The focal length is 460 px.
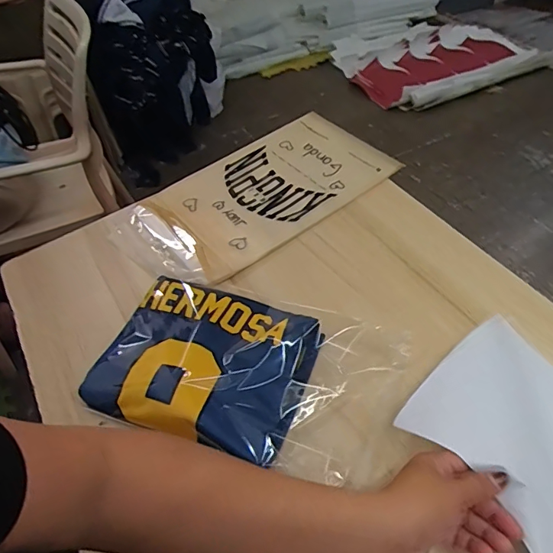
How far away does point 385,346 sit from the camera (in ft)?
1.750

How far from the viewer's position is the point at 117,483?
306mm

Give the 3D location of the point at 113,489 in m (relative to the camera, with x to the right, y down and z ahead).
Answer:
(-0.109, 0.142, 0.304)

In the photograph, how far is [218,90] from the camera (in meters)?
2.112

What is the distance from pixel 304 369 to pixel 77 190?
3.120ft

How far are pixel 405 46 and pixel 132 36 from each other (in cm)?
160.0

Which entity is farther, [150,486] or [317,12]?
[317,12]

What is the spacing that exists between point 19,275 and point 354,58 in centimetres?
229.5

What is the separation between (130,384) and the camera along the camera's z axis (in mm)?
504

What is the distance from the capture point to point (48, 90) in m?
1.421

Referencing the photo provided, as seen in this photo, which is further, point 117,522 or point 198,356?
point 198,356

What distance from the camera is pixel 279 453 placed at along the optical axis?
18.59 inches

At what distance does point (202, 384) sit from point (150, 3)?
160.5 cm

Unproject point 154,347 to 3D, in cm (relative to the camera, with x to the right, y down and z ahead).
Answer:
(-14.3, 8.3, 53.4)

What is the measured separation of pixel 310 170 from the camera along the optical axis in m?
0.771

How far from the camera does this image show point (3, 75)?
1.380 metres

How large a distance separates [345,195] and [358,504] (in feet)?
1.605

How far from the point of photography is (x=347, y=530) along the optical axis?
33.7 centimetres

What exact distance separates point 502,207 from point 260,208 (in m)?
1.436

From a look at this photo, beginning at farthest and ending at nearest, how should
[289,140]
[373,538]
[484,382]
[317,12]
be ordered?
[317,12]
[289,140]
[484,382]
[373,538]

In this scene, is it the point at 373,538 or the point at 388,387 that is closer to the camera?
the point at 373,538

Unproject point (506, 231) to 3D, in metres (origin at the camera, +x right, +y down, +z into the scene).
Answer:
(0.871, -0.172, 1.727)

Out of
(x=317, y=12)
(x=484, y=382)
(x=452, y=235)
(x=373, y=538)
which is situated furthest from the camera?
(x=317, y=12)
